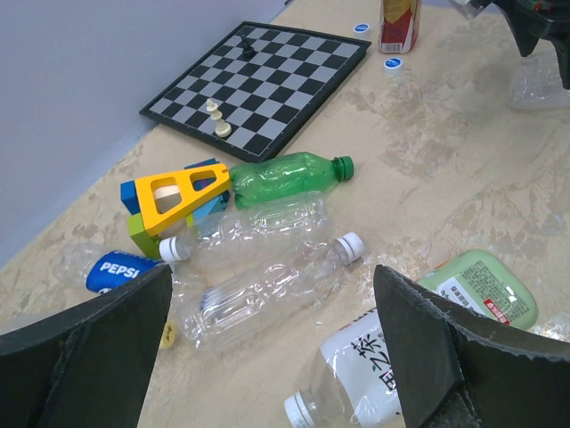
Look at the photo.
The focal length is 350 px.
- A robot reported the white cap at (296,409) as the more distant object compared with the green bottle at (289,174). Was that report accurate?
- No.
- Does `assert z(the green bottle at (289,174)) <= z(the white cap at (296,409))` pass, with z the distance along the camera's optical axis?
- No.
